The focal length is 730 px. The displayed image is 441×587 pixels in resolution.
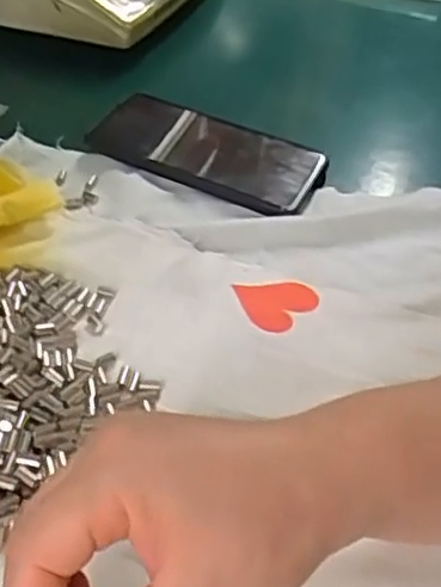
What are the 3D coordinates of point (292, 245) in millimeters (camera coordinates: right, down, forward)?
(44, -31, 456)

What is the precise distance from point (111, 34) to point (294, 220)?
0.895ft

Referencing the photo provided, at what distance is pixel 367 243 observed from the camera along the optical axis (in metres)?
0.460

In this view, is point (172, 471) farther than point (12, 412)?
No

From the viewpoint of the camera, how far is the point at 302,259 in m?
0.448

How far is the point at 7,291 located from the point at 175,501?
214mm

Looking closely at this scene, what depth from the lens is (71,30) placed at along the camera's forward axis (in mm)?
623

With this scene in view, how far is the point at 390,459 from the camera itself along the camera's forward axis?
0.844 ft

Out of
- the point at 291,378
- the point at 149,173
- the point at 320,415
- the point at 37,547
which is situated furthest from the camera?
the point at 149,173

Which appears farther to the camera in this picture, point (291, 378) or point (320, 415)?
point (291, 378)

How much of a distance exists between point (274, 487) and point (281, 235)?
243 mm

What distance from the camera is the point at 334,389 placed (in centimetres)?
38.6

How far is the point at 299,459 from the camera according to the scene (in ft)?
0.799

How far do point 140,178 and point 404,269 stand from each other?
0.183 meters

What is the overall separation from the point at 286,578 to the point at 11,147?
0.365 m

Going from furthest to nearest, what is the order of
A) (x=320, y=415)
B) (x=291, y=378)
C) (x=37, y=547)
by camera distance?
(x=291, y=378) → (x=320, y=415) → (x=37, y=547)

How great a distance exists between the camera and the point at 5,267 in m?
0.433

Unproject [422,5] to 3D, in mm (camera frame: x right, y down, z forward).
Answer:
(215, -306, 760)

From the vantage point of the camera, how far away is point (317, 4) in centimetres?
78.5

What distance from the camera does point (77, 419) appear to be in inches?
13.88

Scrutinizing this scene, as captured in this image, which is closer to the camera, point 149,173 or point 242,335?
point 242,335

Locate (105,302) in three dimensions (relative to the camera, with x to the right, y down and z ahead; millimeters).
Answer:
(-65, 5, 413)

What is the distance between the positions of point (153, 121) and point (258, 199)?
4.67 inches
